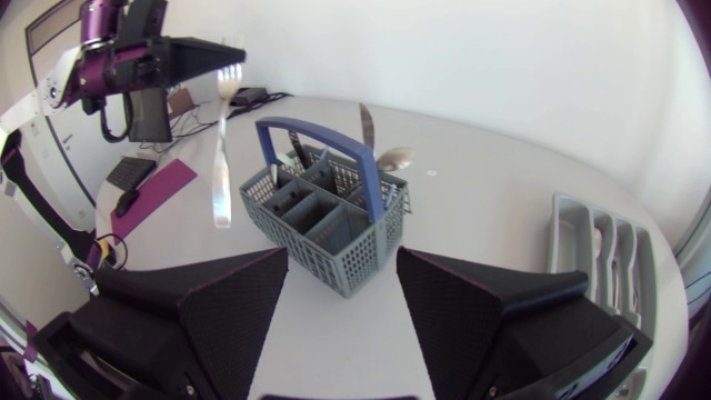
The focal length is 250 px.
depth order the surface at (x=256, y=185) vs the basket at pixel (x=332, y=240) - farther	the surface at (x=256, y=185)
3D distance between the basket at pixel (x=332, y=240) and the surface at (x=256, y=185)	17 cm
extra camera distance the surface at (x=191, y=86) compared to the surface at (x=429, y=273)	168 cm
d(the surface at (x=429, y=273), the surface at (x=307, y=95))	105 cm
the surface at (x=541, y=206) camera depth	39 cm
